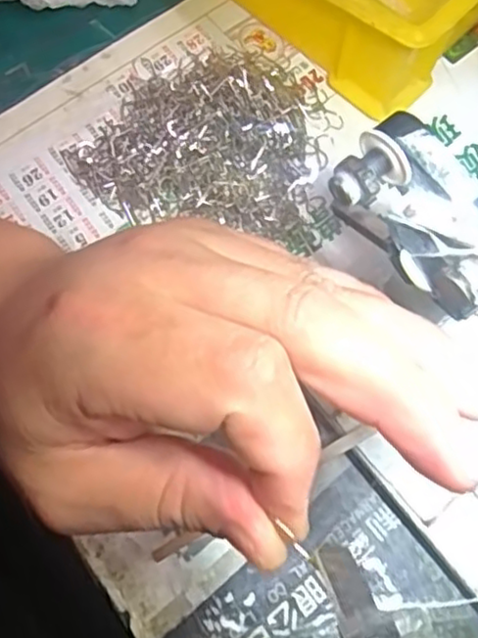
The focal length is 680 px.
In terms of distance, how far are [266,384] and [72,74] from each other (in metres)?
0.26

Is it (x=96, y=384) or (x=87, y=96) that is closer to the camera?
(x=96, y=384)

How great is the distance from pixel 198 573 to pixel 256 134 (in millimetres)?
194

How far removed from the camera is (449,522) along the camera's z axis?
0.899ft

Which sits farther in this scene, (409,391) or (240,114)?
(240,114)

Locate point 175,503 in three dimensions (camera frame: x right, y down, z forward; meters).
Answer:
(-0.015, 0.043, 0.173)

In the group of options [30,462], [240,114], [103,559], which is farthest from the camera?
[240,114]

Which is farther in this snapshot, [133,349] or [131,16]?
[131,16]

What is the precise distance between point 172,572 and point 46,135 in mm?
210

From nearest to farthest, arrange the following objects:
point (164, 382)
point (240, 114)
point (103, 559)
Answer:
1. point (164, 382)
2. point (103, 559)
3. point (240, 114)

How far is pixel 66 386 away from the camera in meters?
0.16

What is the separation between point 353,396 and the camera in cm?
15.6

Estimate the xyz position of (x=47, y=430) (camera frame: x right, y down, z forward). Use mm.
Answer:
(-46, 26, 169)

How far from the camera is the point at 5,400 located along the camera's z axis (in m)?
0.17

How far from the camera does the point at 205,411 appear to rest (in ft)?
0.49

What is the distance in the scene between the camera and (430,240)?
189mm

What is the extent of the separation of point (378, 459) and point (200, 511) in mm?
125

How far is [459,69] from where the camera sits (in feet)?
1.14

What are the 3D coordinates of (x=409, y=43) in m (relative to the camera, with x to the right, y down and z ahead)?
(0.073, -0.116, 0.272)

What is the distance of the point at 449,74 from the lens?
13.63 inches

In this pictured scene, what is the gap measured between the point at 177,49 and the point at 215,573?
253 mm

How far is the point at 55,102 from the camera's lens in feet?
1.11
